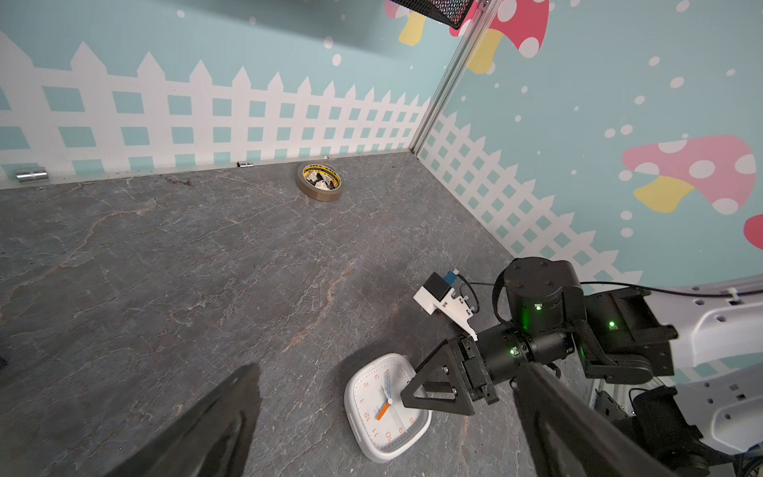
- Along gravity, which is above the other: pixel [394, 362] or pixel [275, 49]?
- pixel [275, 49]
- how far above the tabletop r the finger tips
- around 10.5 inches
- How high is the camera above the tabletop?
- around 14.2 inches
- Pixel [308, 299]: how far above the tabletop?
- around 0.0 inches
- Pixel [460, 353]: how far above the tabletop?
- around 4.8 inches
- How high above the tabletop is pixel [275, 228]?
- around 0.0 inches
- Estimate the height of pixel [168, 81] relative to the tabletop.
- around 4.9 inches
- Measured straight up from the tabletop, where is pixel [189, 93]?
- around 4.3 inches
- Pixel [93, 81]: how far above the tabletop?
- around 4.6 inches
